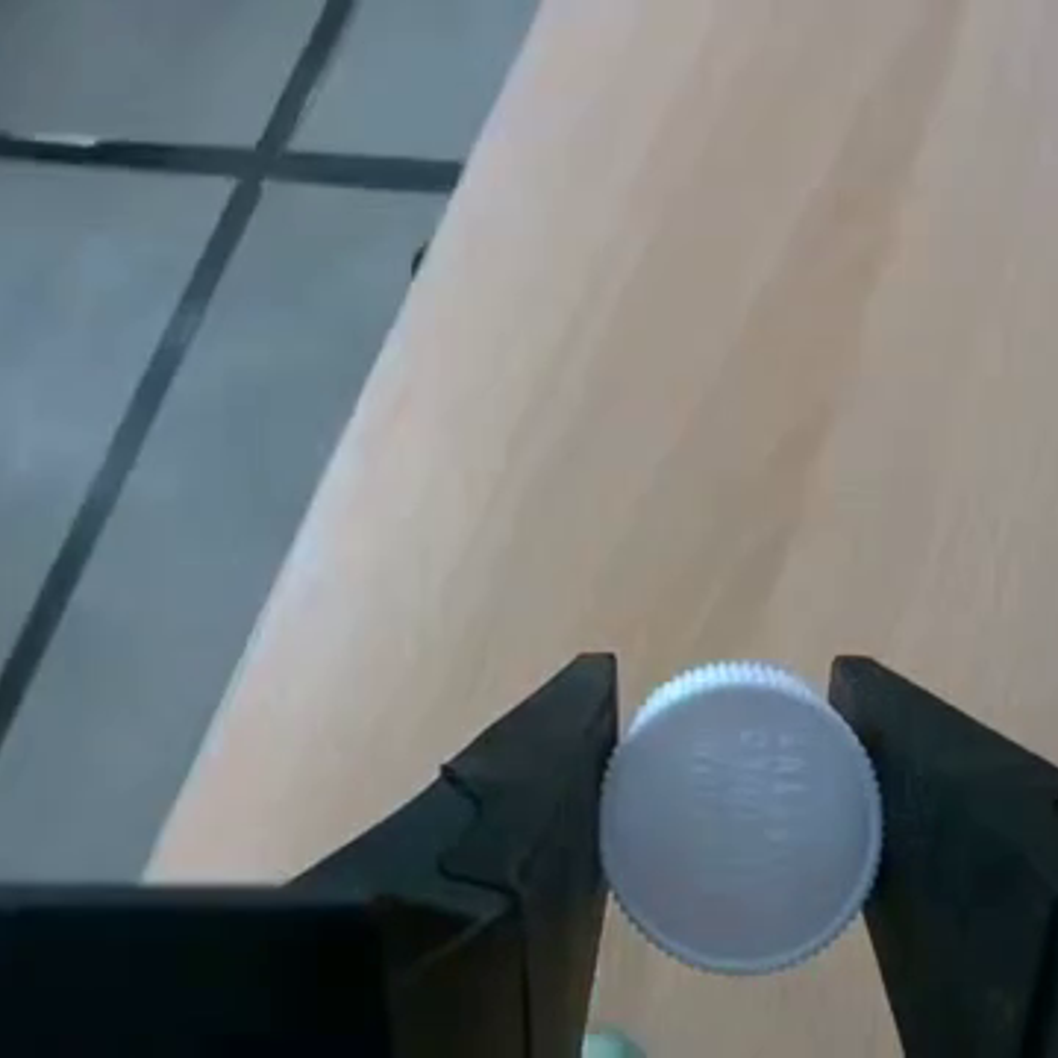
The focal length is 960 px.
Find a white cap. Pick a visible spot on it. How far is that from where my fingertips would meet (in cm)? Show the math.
Where the fingertips would meet: at (741, 702), depth ~ 11.0 cm
White cap: at (742, 797), depth ~ 8.5 cm
Ahead = object depth - fingertip depth = 8.5 - 11.0 = -2.5 cm
Right of the fingertips ~ -0.2 cm
Down from the fingertips ~ 0.4 cm
Straight-line distance = sqrt(ahead**2 + right**2 + down**2) = sqrt((-2.5)**2 + (-0.2)**2 + 0.4**2) = 2.5 cm
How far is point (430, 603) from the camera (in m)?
0.205
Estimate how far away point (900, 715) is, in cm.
8.8
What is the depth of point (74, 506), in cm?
158.6
